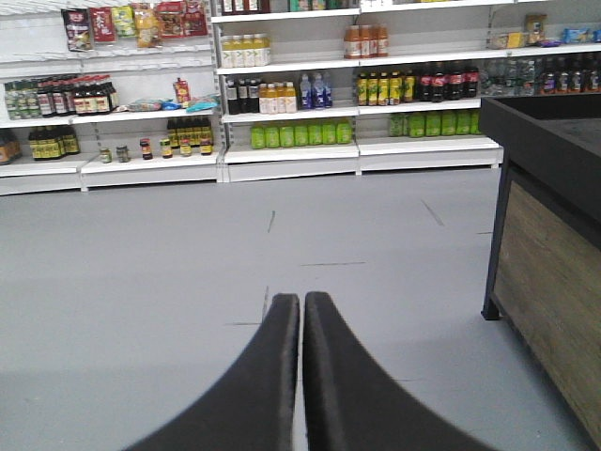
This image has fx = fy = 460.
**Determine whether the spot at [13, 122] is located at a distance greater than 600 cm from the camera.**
No.

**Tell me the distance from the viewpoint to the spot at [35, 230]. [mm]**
2541 mm.

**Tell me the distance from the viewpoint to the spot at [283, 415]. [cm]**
6.7 cm.

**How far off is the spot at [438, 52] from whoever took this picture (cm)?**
312.9 cm.

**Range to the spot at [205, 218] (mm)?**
2549 mm.

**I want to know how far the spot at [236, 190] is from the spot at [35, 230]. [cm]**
112.6 cm.

